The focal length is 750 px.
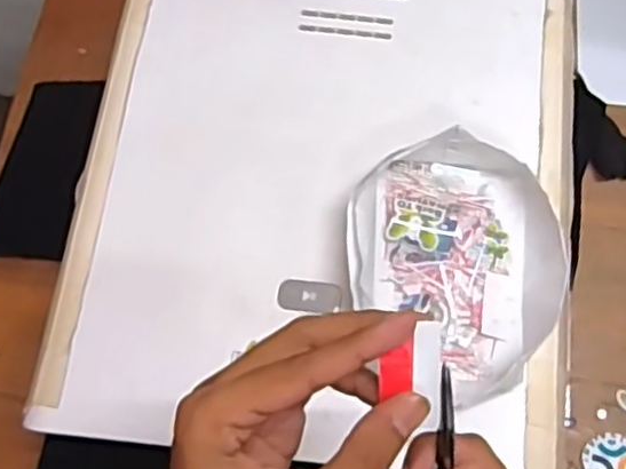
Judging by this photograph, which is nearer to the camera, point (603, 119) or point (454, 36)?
point (454, 36)

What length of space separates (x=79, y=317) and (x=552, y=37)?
0.462 meters

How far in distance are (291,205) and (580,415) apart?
0.357m

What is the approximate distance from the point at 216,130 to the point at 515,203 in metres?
0.256

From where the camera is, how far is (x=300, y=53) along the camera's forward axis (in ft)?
2.142

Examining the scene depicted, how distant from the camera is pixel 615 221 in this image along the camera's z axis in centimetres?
76.8

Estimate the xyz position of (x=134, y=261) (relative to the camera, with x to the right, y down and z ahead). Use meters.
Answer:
(-0.141, 0.021, 0.606)

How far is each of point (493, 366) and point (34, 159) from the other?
53.0 cm

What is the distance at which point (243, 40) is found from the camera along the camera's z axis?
0.659 metres

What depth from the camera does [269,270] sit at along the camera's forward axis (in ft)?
1.956

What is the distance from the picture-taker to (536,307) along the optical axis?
569mm

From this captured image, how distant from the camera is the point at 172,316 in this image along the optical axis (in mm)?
593

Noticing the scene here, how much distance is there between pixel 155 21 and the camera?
66.5 cm

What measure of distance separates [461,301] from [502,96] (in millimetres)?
185

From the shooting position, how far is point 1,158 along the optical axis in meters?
0.810

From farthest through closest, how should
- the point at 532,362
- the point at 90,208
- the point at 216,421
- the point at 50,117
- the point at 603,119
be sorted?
1. the point at 50,117
2. the point at 603,119
3. the point at 90,208
4. the point at 532,362
5. the point at 216,421

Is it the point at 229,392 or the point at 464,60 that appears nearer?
the point at 229,392

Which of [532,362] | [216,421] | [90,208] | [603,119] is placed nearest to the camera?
[216,421]

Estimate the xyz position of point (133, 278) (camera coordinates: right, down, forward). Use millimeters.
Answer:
(-141, 34, 602)

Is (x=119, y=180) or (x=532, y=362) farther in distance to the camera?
(x=119, y=180)

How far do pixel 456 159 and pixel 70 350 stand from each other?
1.097ft

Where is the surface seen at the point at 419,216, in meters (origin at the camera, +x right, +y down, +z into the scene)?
(0.085, -0.014, 0.582)

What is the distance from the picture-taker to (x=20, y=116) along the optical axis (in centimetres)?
84.0
